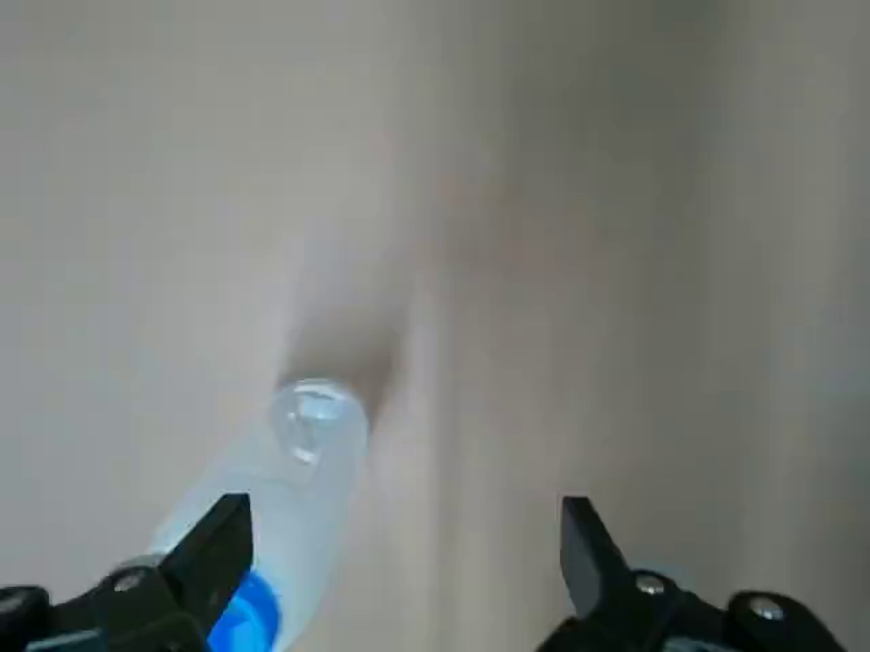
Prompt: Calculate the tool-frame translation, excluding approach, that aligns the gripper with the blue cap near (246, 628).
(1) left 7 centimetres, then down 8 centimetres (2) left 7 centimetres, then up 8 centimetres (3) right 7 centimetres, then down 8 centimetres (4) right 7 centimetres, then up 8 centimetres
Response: 1

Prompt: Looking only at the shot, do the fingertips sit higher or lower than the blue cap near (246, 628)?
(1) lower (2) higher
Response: 2

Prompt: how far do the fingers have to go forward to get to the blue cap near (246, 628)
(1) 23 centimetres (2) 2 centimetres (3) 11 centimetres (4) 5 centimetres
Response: 4

